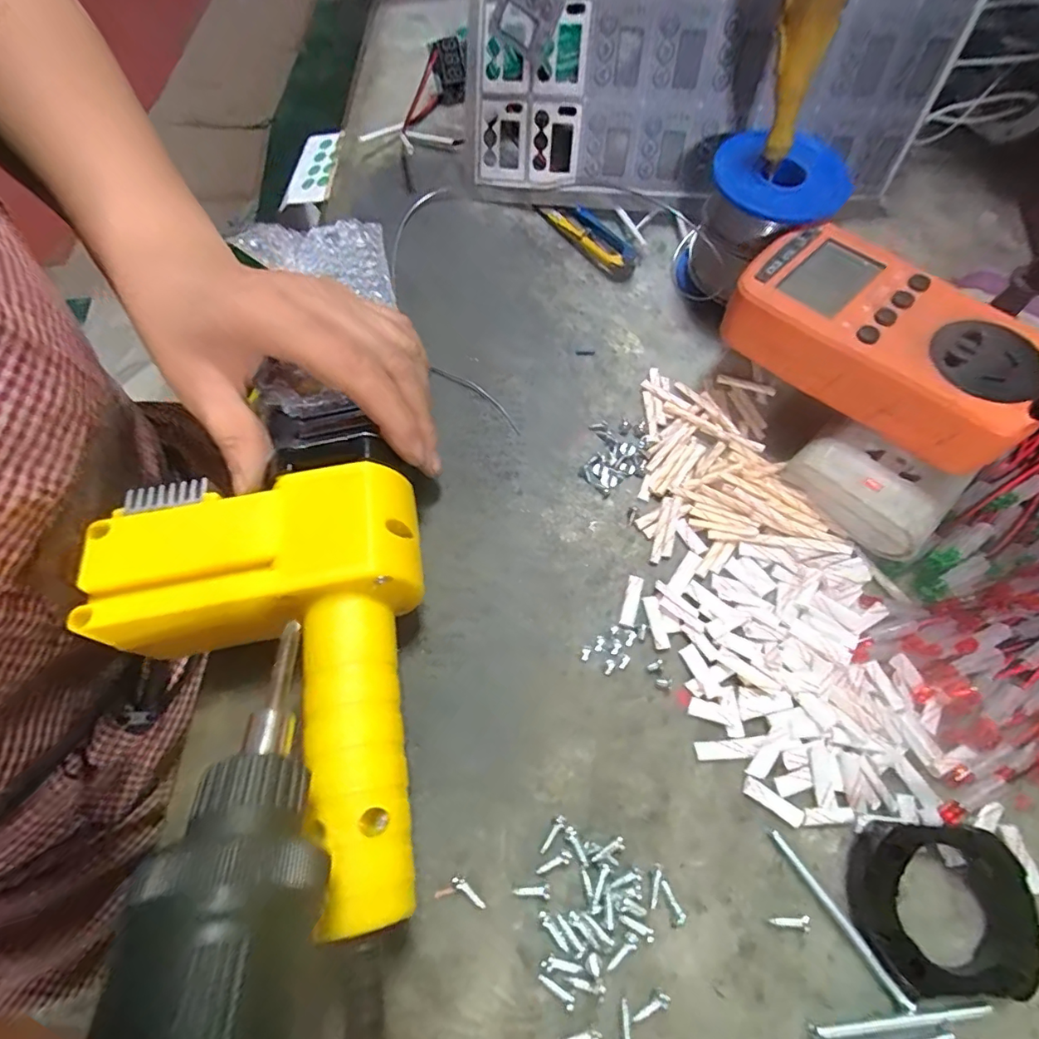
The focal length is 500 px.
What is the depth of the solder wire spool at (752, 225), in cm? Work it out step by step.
Edge pixels: (677, 287), (841, 156)
Actual size ≈ 11.3 cm
Size in pixels = √((841 − 677)² + (287 − 156)²) = 210 px
Depth = focal length × actual size ÷ size in pixels = 500 × 11.3 ÷ 210 = 26.9 cm
